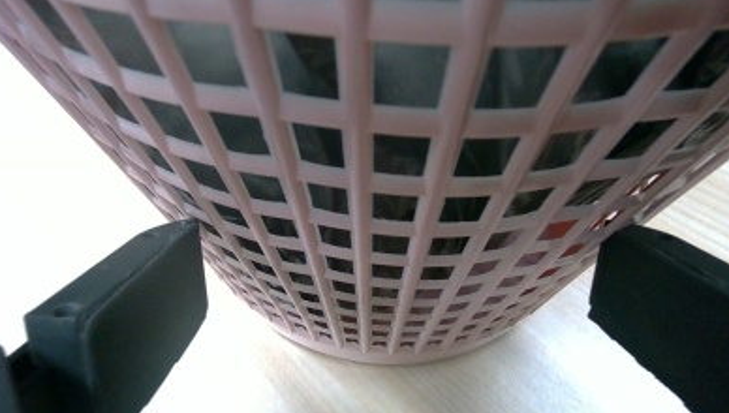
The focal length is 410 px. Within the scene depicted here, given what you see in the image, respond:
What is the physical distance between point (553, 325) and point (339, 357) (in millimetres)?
94

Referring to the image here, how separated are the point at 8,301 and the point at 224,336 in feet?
0.36

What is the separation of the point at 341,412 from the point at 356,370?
17 mm

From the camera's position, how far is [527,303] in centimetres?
11.9

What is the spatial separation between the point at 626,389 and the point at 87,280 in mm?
188

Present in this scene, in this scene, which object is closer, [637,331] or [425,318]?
[637,331]

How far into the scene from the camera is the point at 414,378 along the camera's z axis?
0.17 m

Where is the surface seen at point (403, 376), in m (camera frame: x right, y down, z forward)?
(0.016, 0.070, 0.168)

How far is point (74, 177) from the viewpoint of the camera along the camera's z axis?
238mm

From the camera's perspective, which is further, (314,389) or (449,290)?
(314,389)

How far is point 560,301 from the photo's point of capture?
0.19 m

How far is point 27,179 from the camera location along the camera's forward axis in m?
0.24

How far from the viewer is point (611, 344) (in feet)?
0.57

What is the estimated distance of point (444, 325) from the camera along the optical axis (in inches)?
4.86

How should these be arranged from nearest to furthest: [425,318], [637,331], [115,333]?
1. [115,333]
2. [637,331]
3. [425,318]

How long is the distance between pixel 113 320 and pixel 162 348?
0.02m

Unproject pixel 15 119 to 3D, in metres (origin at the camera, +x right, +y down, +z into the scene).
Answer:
(-0.235, -0.059, 0.271)

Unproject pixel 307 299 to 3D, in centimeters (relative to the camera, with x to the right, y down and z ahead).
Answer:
(-1.6, 2.6, 11.3)

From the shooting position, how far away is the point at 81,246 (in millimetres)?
210

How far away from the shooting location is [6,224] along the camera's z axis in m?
0.22

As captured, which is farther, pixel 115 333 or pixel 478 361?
pixel 478 361

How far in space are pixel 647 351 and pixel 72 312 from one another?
0.329ft

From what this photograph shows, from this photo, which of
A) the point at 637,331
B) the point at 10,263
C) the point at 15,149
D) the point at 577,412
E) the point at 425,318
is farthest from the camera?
the point at 15,149
